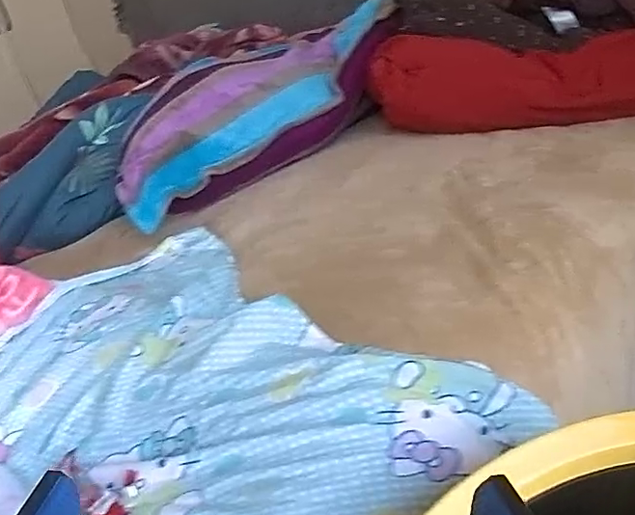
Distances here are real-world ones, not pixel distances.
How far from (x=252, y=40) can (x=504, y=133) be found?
0.897 m

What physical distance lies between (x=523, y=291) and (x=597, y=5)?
1.870ft

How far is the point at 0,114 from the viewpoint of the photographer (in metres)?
2.623

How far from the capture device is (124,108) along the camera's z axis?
103.4 cm

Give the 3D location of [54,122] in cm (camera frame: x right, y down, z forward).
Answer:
(-65.2, -35.5, 136.6)

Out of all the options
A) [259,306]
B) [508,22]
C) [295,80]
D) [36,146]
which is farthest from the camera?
[36,146]

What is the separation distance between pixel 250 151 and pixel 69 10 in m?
2.611

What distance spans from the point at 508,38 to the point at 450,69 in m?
0.102

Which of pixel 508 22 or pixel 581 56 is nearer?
pixel 581 56

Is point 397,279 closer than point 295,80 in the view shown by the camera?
Yes

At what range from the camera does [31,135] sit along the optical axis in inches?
53.59

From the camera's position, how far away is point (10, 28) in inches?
101.73

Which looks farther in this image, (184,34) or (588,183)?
(184,34)

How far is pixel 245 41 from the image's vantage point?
56.50 inches

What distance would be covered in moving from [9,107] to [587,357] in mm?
2963

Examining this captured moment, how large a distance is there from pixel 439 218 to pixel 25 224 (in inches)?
26.65

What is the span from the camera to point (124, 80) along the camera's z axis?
55.87 inches

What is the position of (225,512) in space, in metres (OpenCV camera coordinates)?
(-0.053, 0.148, 0.320)

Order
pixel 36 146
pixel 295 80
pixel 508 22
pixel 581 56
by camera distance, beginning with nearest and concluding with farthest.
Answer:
pixel 581 56 → pixel 508 22 → pixel 295 80 → pixel 36 146

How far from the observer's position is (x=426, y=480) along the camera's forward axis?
1.033ft

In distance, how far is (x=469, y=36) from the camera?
30.33 inches

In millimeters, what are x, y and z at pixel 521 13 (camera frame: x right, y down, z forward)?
(304, -369, 794)

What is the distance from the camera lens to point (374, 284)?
20.12 inches
